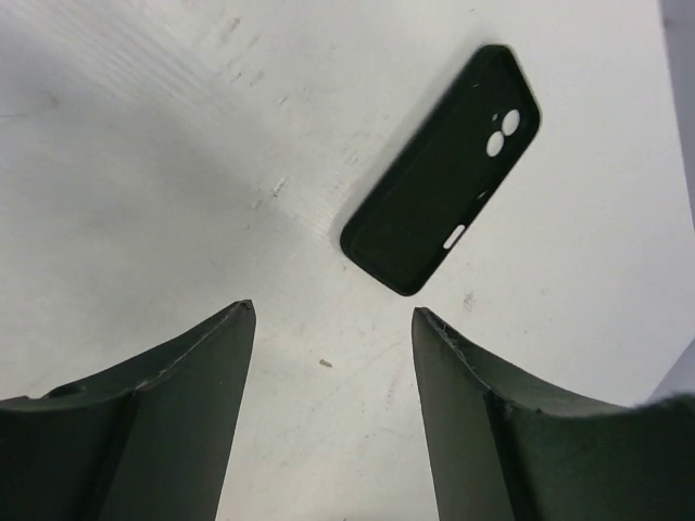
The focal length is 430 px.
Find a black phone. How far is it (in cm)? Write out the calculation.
Position in the image: (430, 194)
Opposite edges: (371, 274), (522, 73)
Apparent size = √((522 − 371)² + (274 − 73)²) = 251 px
Real size ≈ 15.3 cm
Distance = focal length × real size / apparent size = 430 × 15.3 / 251 = 26.2 cm
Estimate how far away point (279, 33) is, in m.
0.185
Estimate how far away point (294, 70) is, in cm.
19.4
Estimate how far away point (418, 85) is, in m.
0.232
